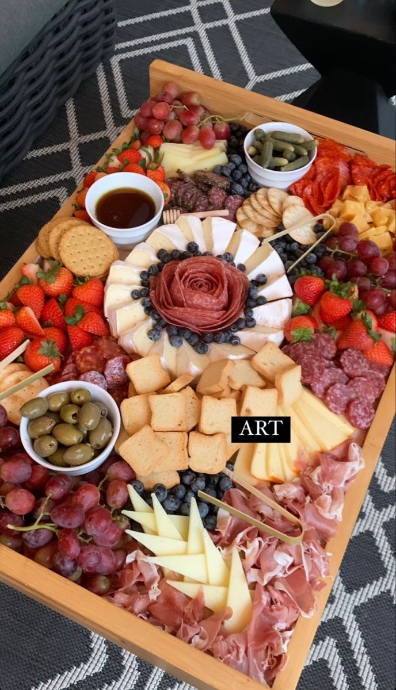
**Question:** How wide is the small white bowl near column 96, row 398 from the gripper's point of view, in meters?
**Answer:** 0.089

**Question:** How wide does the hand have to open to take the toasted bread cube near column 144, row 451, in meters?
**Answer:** 0.041

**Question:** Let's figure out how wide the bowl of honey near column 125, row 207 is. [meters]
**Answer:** 0.083

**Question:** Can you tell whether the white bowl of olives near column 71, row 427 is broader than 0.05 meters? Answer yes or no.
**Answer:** Yes.

